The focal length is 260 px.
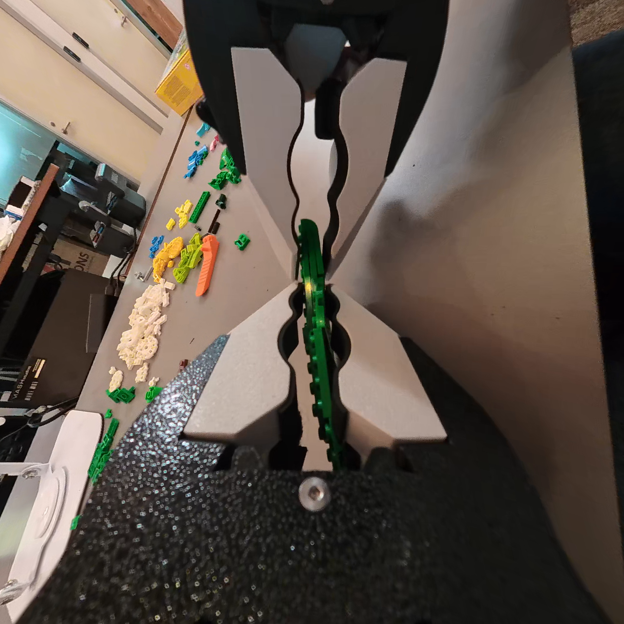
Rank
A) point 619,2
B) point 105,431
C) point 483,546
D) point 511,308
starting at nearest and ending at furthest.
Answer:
1. point 483,546
2. point 511,308
3. point 105,431
4. point 619,2

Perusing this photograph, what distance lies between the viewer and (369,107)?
10.7cm

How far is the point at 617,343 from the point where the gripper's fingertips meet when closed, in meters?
0.195

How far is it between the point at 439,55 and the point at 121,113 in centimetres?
497.8

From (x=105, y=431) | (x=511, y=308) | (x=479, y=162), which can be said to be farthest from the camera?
(x=105, y=431)

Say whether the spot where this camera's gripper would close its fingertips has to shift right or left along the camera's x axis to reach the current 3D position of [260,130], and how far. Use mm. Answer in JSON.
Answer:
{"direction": "left", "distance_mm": 21}

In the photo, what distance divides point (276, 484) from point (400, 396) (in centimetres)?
4.0

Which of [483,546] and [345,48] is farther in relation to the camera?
[345,48]

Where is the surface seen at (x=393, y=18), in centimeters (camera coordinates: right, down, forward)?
(2.9, -10.5, 9.3)

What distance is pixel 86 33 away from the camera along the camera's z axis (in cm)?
320.1

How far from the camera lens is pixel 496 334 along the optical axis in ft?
0.380

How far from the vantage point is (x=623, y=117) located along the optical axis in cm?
21.8

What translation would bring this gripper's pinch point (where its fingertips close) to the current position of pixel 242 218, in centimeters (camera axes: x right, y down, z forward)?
(-7.7, -8.7, 13.5)

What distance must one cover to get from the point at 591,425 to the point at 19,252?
1952 millimetres

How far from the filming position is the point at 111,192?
509mm

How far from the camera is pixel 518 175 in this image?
0.430 ft

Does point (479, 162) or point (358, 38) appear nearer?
point (358, 38)

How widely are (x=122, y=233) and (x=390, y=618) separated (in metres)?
0.623

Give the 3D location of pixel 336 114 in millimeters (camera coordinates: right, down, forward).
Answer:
(10, -81, 108)

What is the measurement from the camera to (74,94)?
312.6cm

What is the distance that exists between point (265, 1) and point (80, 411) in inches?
20.00

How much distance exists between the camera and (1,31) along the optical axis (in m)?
2.683

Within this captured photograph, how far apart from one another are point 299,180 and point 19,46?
482.5 cm

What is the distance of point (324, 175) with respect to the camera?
8.86 inches

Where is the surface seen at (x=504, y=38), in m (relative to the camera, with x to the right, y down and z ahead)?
(0.118, -0.167, 0.160)

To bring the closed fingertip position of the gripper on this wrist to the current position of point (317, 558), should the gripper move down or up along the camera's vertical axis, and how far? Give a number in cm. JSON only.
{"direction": "down", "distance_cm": 5.5}

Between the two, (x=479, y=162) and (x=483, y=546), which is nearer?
(x=483, y=546)
